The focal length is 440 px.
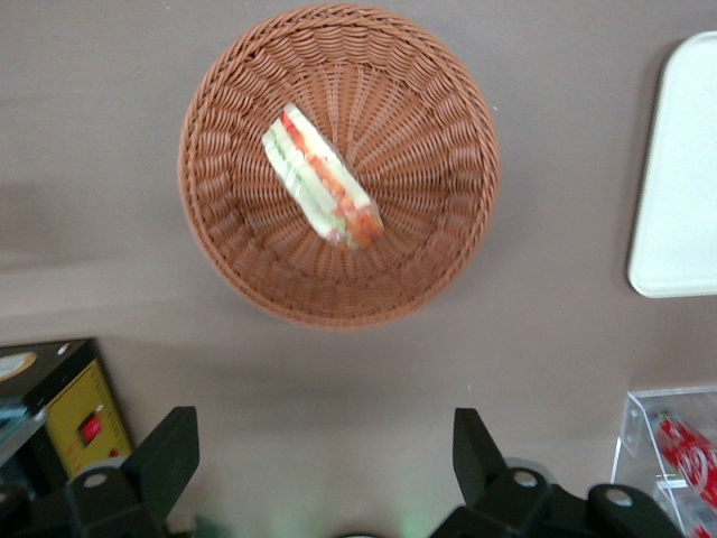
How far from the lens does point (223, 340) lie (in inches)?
20.37

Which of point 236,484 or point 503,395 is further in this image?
point 236,484

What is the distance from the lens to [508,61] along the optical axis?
41.2 centimetres

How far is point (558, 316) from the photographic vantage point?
0.51 m

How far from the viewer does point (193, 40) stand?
0.40m

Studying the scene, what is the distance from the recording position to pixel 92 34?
0.40 metres

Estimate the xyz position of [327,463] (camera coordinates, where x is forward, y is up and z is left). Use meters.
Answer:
(0.587, -0.255, 0.046)

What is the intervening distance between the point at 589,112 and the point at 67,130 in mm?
520

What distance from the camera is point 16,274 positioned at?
48.4 cm

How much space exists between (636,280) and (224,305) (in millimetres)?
471

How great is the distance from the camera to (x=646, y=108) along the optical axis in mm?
428

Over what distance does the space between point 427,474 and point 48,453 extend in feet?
1.46

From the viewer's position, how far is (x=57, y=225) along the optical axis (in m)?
0.47

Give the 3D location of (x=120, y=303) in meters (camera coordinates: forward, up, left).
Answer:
(0.498, -0.033, 0.278)

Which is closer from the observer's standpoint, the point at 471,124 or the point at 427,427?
the point at 471,124

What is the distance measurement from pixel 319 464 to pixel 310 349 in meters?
0.18

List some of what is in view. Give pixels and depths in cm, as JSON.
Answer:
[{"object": "sandwich", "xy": [322, 179], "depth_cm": 35.7}, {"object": "tray", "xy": [677, 168], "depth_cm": 44.8}]

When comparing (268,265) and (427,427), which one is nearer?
(268,265)
